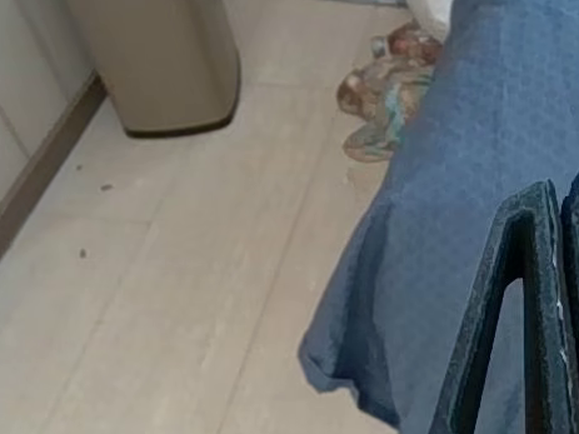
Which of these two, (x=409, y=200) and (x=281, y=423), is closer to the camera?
(x=409, y=200)

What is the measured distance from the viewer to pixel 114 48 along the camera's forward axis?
1.225m

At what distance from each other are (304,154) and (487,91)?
2.841 feet

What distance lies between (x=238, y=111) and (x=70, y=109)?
0.242 metres

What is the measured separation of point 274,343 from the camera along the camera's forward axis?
1057 mm

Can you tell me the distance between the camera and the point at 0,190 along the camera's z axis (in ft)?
4.063

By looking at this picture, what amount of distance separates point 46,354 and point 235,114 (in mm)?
450

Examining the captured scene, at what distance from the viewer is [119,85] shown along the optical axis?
1276 mm

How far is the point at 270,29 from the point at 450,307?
1.132 metres

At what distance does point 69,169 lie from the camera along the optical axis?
4.341ft

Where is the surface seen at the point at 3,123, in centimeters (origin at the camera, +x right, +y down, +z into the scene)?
(-37.2, -12.6, 122.3)

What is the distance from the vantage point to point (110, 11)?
1175 millimetres

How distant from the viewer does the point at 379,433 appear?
94.8 cm

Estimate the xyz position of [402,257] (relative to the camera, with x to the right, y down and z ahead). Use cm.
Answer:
(5.5, 1.9, 39.7)

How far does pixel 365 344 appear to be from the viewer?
475mm

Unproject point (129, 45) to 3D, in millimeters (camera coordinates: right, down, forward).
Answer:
(-211, -238, 1219)

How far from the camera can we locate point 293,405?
99.7 cm

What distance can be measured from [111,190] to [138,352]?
286 millimetres

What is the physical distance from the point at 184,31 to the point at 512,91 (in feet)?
2.847
